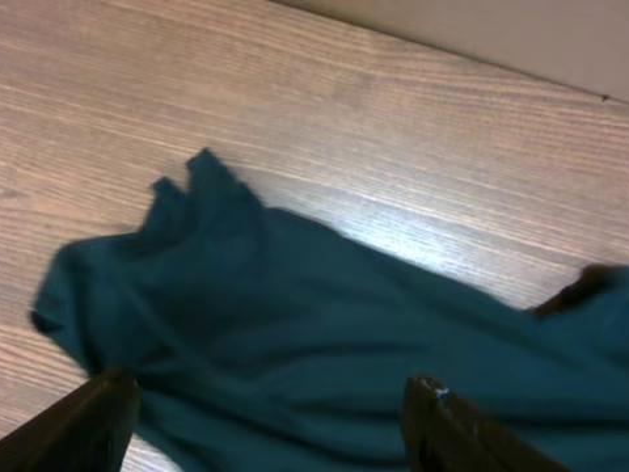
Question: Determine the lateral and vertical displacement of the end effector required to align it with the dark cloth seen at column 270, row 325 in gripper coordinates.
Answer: To center the dark cloth seen at column 270, row 325 on the tool axis, the gripper moves 0.1 cm right and 17.1 cm down.

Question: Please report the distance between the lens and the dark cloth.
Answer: It's roughly 38.8 cm from the lens.

